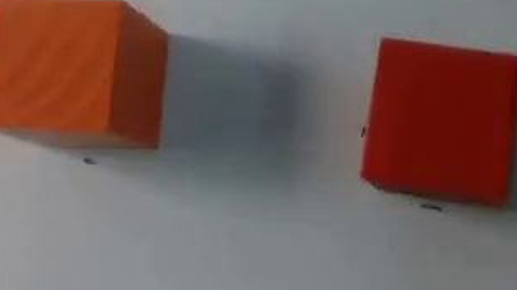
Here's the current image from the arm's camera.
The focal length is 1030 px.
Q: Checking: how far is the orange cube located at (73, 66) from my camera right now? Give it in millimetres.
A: About 366 millimetres
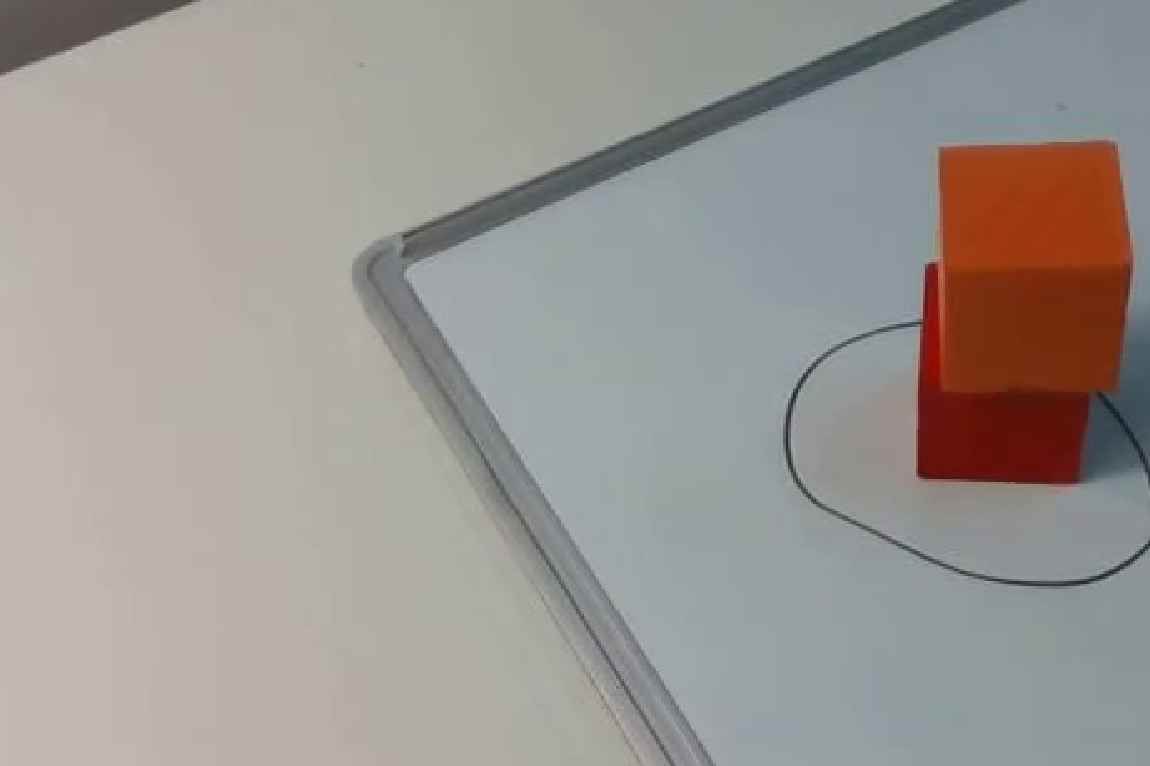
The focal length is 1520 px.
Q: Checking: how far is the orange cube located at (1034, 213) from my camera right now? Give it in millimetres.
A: About 418 millimetres
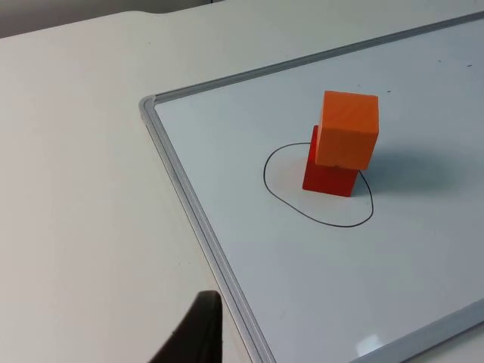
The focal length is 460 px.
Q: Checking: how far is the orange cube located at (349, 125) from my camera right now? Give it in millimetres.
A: About 411 millimetres
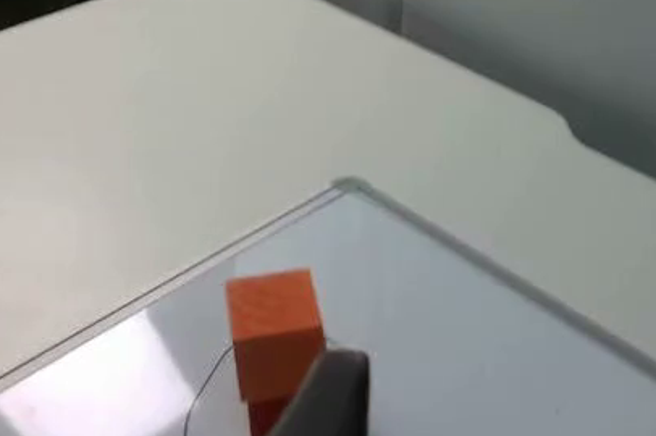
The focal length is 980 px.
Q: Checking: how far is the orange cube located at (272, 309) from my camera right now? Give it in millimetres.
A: About 539 millimetres
